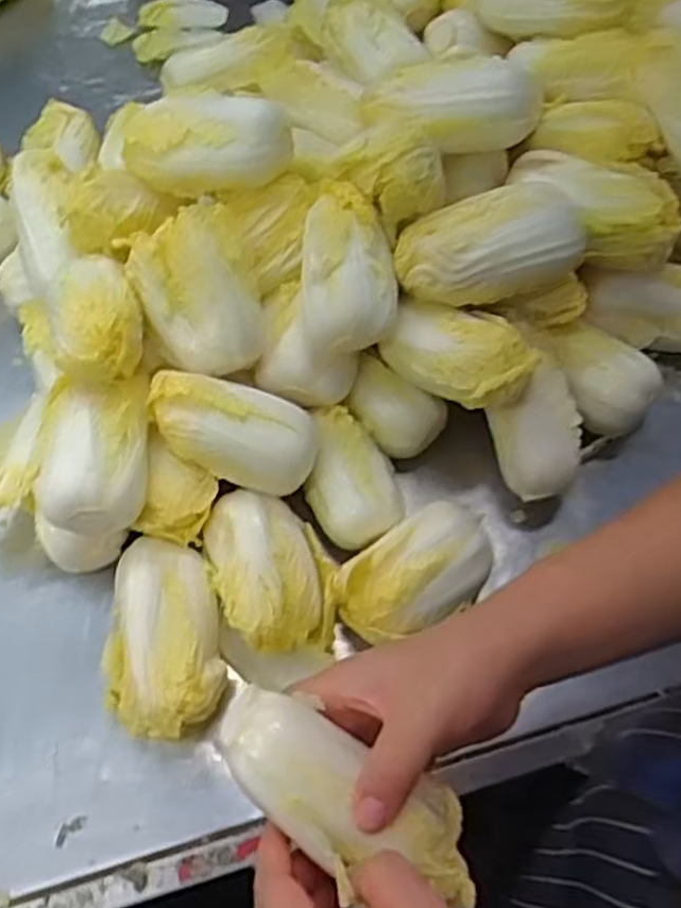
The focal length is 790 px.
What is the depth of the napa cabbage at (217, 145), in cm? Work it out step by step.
Opposite edges: (121, 155), (291, 132)
Actual size ≈ 13.8 cm
Size in the image = √((291 − 121)² + (155 − 132)²) = 172 px
Distance = focal length × actual size ÷ size in the image = 790 × 13.8 ÷ 172 = 63.4 cm
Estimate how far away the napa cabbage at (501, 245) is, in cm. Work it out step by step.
Opposite edges: (397, 279), (579, 215)
Actual size ≈ 15.0 cm
Size in the image = √((579 − 397)² + (279 − 215)²) = 193 px
Distance = focal length × actual size ÷ size in the image = 790 × 15.0 ÷ 193 = 61.4 cm
